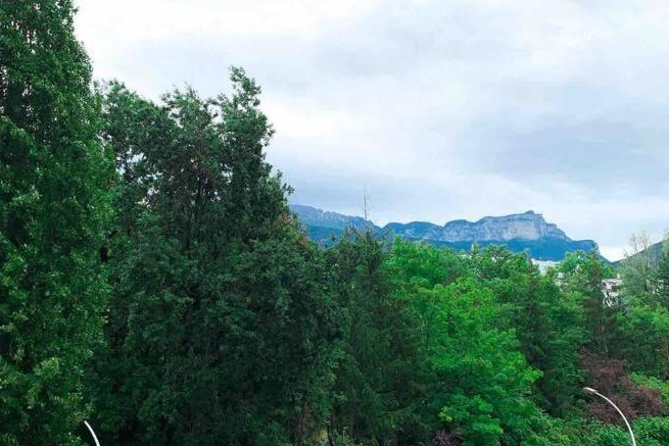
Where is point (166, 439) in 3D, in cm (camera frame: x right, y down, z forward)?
(-476, 616, 1986)

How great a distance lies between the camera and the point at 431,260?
110ft

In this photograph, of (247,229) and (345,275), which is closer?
(247,229)

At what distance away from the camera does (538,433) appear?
28582mm

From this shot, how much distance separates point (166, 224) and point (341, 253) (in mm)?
6583

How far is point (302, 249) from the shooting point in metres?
20.0

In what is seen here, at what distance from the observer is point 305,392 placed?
19728 millimetres

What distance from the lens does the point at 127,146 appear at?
19.9m

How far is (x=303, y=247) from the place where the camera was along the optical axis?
2032 cm

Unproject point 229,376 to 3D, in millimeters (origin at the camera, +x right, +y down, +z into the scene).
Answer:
(-2784, 4049, 18517)

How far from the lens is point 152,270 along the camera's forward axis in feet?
59.1

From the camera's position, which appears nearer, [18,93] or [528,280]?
[18,93]

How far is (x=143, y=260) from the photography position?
18.0m

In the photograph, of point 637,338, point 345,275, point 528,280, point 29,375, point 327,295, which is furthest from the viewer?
point 637,338

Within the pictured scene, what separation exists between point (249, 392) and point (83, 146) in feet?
28.9

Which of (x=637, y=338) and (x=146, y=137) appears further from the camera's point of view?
(x=637, y=338)

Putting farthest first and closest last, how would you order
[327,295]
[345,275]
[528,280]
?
[528,280] > [345,275] > [327,295]

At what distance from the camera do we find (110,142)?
19.9m

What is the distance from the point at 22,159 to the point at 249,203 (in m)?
7.69

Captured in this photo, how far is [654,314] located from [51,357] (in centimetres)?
4142

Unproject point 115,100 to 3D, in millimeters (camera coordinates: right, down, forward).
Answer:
(-6514, -3649, 20677)

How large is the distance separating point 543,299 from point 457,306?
981cm

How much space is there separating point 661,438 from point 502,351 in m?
11.6
